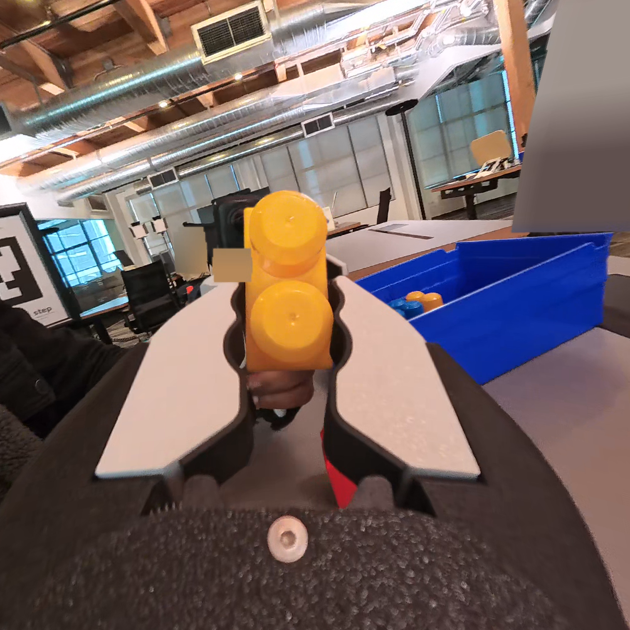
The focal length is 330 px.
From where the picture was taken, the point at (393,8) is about 3.25 m away.
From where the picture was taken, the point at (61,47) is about 3.06 m away.
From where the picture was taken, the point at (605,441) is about 0.26 m away.
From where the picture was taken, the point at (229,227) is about 0.28 m away.
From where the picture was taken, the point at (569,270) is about 0.36 m away.
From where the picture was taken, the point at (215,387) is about 0.08 m away.
